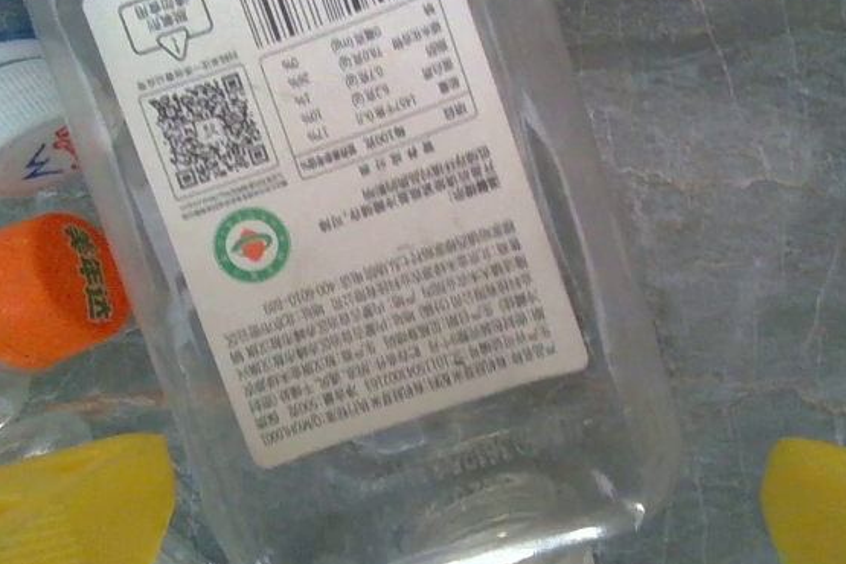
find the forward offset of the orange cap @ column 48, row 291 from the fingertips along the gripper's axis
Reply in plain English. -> The axial distance from the jaws to the orange cap @ column 48, row 291 is 1.2 in.
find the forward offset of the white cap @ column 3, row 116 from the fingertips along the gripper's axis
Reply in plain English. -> The axial distance from the jaws to the white cap @ column 3, row 116 is 1.6 in.
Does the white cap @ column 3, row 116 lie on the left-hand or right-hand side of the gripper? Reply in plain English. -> Horizontally, the white cap @ column 3, row 116 is offset from the gripper to the left.
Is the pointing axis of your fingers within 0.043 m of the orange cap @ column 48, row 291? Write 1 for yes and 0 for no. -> 0
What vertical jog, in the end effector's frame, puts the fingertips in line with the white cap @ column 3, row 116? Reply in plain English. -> The up/down move of the end effector in its own frame that lines it up with the white cap @ column 3, row 116 is 1.8 in up.
